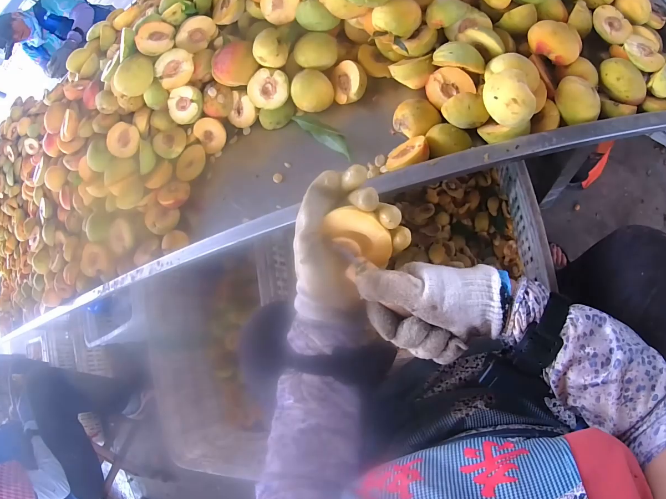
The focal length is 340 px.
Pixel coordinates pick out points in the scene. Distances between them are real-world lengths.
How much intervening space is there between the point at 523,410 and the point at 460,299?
0.504 ft

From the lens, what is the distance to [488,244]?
0.613 m

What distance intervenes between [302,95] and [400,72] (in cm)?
12.6

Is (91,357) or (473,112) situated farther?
(91,357)

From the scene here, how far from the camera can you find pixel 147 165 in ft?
1.565

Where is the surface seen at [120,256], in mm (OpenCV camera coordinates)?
(-363, 6, 502)

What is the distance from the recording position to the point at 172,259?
436 millimetres

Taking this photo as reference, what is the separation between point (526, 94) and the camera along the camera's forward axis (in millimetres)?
255

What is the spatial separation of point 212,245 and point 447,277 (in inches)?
11.33

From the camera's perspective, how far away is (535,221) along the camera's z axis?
0.423 m

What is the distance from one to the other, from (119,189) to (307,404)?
439mm

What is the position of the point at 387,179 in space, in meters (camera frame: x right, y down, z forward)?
(0.055, -0.071, 0.337)

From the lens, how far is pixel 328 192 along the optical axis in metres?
0.293

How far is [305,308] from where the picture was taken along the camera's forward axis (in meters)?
0.304

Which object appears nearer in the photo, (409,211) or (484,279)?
(484,279)

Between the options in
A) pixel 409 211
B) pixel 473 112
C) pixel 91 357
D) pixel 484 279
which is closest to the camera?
pixel 484 279

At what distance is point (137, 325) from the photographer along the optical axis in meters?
0.831

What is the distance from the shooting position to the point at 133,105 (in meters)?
0.443

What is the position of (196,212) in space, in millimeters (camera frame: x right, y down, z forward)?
(-212, -59, 499)

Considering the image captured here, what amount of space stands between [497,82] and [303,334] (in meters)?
0.301

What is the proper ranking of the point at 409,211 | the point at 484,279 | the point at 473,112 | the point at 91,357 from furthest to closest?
the point at 91,357, the point at 409,211, the point at 473,112, the point at 484,279

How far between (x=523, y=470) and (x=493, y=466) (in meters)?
0.023
